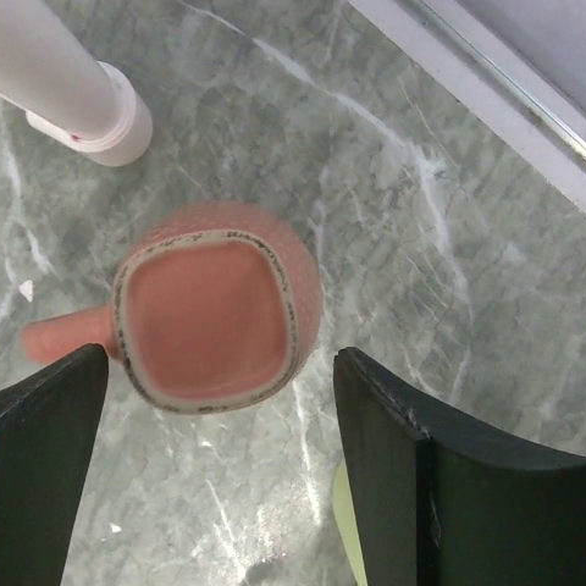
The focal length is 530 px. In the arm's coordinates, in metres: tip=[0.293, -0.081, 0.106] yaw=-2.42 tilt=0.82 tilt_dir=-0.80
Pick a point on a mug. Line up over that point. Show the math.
Mug: pixel (206, 324)
Going straight down, the gripper lands at: (220, 357)
Offset right in the picture ~ -0.003 m
Offset up in the picture ~ 0.010 m
Picture right, in the arm's axes = (cos(yaw), sin(yaw)) = (cos(-2.42), sin(-2.42)) = (-0.751, -0.661)
Picture up, in the arm's axes = (-sin(yaw), cos(yaw)) = (0.661, -0.751)
Move = offset right * picture right + offset up * picture up = -0.003 * (-0.751, -0.661) + 0.010 * (0.661, -0.751) = (0.009, -0.006) m
Goal = tip + move = (0.293, -0.081) + (0.009, -0.006) = (0.302, -0.087) m
Length of the move = sqrt(0.009**2 + (-0.006)**2) = 0.011 m
Lined up before the move (within 0.02 m)? 0.011 < 0.02, so yes
